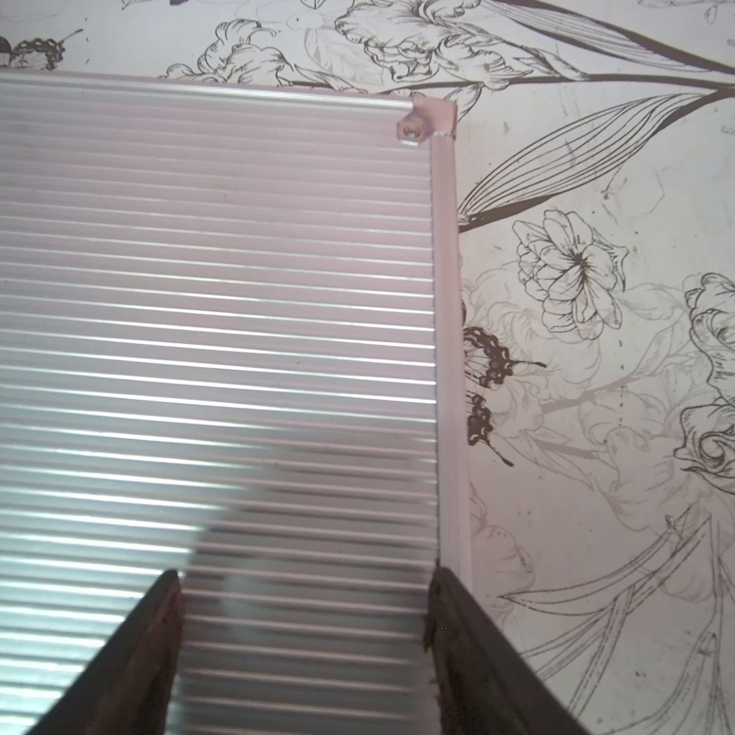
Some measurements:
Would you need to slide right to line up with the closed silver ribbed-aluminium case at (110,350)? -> No.
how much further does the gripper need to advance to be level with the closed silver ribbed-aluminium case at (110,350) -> Roughly 4.4cm.
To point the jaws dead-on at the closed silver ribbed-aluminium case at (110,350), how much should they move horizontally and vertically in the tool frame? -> Left by 5.7cm / up by 3.8cm.
